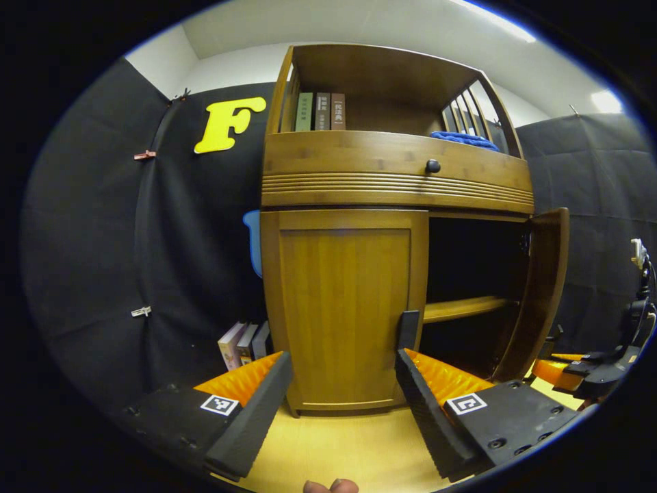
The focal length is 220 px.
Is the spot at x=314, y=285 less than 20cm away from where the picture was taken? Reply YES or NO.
NO
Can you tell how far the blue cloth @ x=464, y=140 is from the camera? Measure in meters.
That's 0.394m.
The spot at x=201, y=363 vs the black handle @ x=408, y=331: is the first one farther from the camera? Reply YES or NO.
YES
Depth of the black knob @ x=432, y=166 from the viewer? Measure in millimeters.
308mm, roughly.
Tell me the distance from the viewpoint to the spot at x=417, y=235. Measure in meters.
Its depth is about 0.344m.
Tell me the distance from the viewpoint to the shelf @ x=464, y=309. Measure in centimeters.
38.1cm, roughly.
